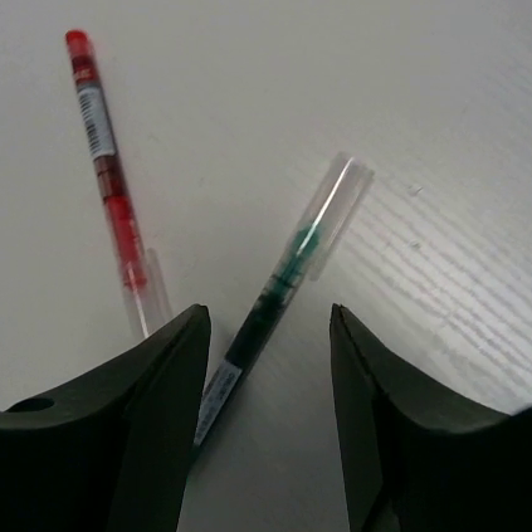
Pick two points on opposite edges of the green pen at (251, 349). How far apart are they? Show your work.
Actual size: about 11.8 cm
Edge pixels: (194, 452), (357, 163)
Size in pixels = sqrt((357 - 194)^2 + (452 - 163)^2) = 332 px
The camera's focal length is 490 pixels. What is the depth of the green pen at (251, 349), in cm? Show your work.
Distance from the camera = focal length * actual size / size in pixels = 490 * 11.8 / 332 = 17.4 cm
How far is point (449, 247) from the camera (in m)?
0.169
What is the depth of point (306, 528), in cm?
16.5
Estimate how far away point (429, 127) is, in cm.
17.5
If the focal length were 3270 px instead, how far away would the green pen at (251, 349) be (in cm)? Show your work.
Distance from the camera = focal length * actual size / size in pixels = 3270 * 11.8 / 332 = 116.2 cm
